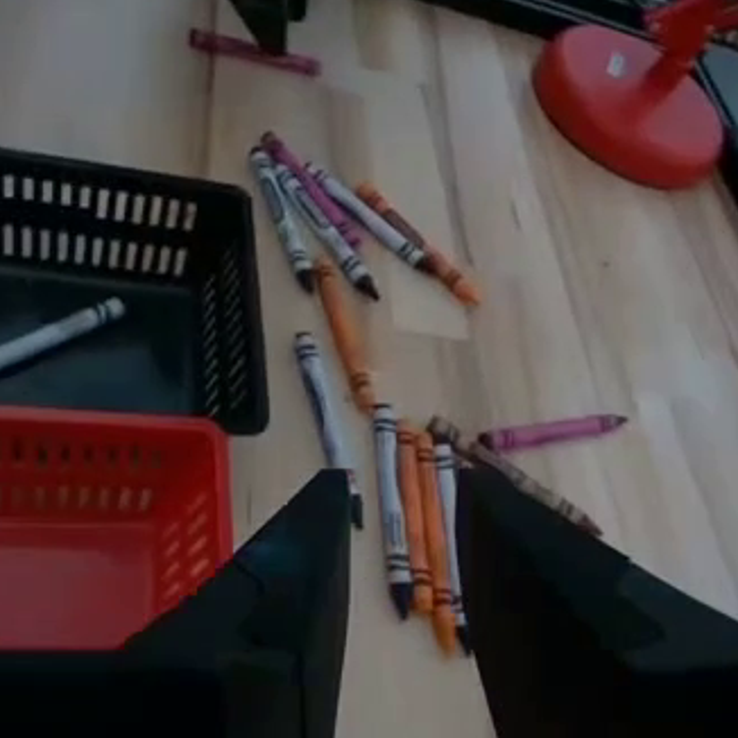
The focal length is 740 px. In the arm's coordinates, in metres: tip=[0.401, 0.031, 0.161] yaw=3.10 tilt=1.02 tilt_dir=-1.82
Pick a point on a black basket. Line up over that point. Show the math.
Black basket: pixel (10, 290)
Going straight down, the gripper lands at: (192, 715)
Gap right in the picture ≈ -0.093 m
Gap up in the picture ≈ 0.150 m
Picture right, in the arm's axes = (cos(yaw), sin(yaw)) = (cos(3.10), sin(3.10)) = (-0.999, 0.042)
Picture up, in the arm's axes = (-sin(yaw), cos(yaw)) = (-0.042, -0.999)
Move = gap right · picture right + gap up · picture up = -0.093 · (-0.999, 0.042) + 0.150 · (-0.042, -0.999) = (0.087, -0.154) m
Goal = tip + move = (0.401, 0.031) + (0.087, -0.154) = (0.488, -0.123) m
Distance to move = √(0.087² + (-0.154)²) = 0.177 m
Already lined up (within 0.02 m)? 0.177 ≥ 0.02, so no
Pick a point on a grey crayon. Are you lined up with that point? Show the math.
Grey crayon: pixel (26, 347)
Going straight down, the gripper lands at: (192, 715)
Gap right in the picture ≈ -0.080 m
Gap up in the picture ≈ 0.121 m
Picture right, in the arm's axes = (cos(yaw), sin(yaw)) = (cos(3.10), sin(3.10)) = (-0.999, 0.042)
Picture up, in the arm's axes = (-sin(yaw), cos(yaw)) = (-0.042, -0.999)
Move = gap right · picture right + gap up · picture up = -0.080 · (-0.999, 0.042) + 0.121 · (-0.042, -0.999) = (0.075, -0.124) m
Goal = tip + move = (0.401, 0.031) + (0.075, -0.124) = (0.476, -0.093) m
Distance to move = √(0.075² + (-0.124)²) = 0.145 m
Lined up (within 0.02 m)? 0.145 ≥ 0.02, so no
